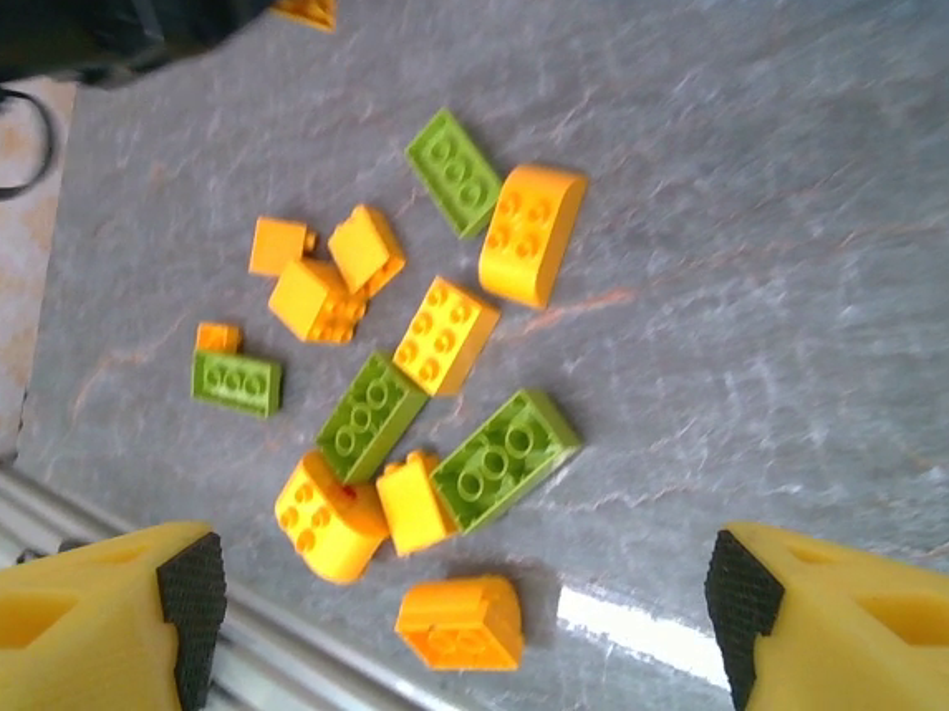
Sweeping your eyes across the image from right to left, which do you reach first, the green lego at pixel (383, 400) or the orange lego at pixel (539, 206)? the orange lego
If the image were rotated 180 degrees in its own plane, which side of the orange lego at pixel (539, 206) would the green lego at pixel (383, 400) be on, right or left? right
If a waterline drawn on the image rose steadily from its bottom edge, which of the orange lego at pixel (539, 206) or the green lego at pixel (383, 400) would it reach last? the orange lego
